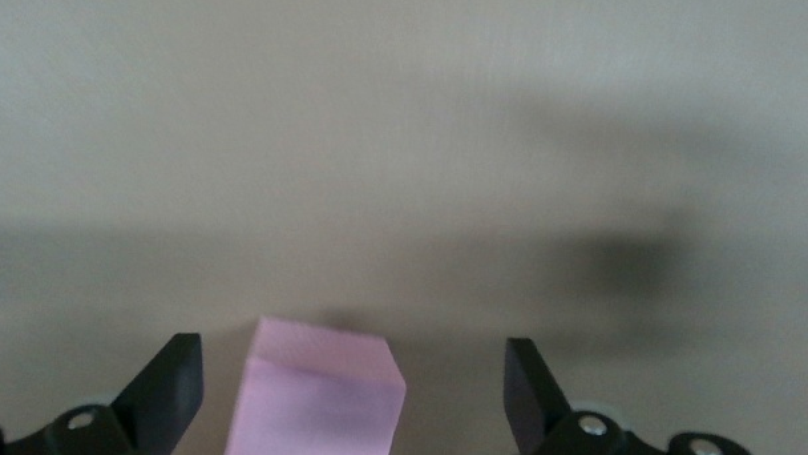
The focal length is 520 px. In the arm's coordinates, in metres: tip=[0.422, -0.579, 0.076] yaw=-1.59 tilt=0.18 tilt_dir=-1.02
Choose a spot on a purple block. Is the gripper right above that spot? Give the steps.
Purple block: at (322, 394)
Spot straight below the gripper: (338, 298)
Gap right in the picture ≈ -0.010 m
Gap up in the picture ≈ -0.021 m
Picture right, in the arm's axes = (cos(yaw), sin(yaw)) = (cos(-1.59), sin(-1.59)) = (-0.019, -1.000)
Picture up, in the arm's axes = (-sin(yaw), cos(yaw)) = (1.000, -0.019)
Move = gap right × picture right + gap up × picture up = -0.010 × (-0.019, -1.000) + (-0.021) × (1.000, -0.019) = (-0.021, 0.010) m
Goal = tip + move = (0.422, -0.579) + (-0.021, 0.010) = (0.401, -0.569) m
Length of the move = √((-0.021)² + 0.010²) = 0.023 m
Lined up (within 0.02 m)? 0.023 ≥ 0.02, so no
